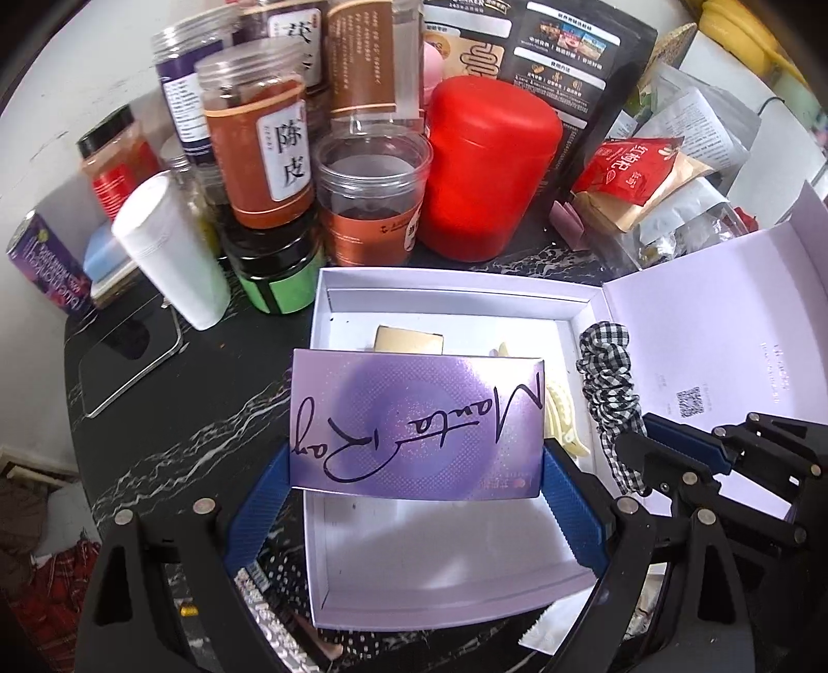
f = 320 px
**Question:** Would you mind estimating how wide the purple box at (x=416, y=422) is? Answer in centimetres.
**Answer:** roughly 4.9 cm

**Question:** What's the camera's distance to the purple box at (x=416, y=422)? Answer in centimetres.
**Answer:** About 10.1 cm.

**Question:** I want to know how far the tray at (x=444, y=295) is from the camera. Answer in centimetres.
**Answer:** Roughly 23.4 cm.

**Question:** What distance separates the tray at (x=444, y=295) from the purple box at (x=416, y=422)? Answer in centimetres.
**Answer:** Just about 15.0 cm.

